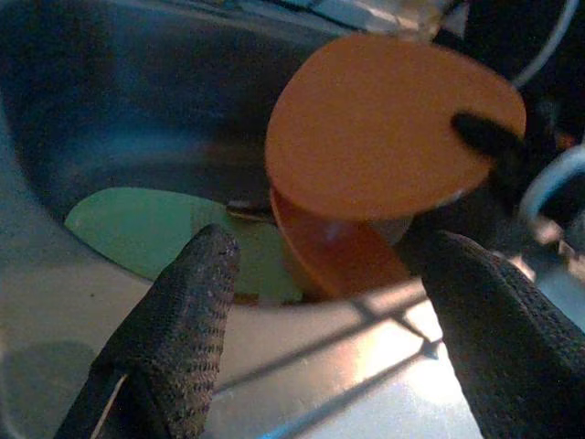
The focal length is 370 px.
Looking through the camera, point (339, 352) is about 16 cm away.
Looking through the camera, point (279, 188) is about 31 cm away.
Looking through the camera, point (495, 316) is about 7 cm away.
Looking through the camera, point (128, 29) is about 35 cm away.
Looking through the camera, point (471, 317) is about 8 cm away.
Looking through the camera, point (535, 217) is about 26 cm away.
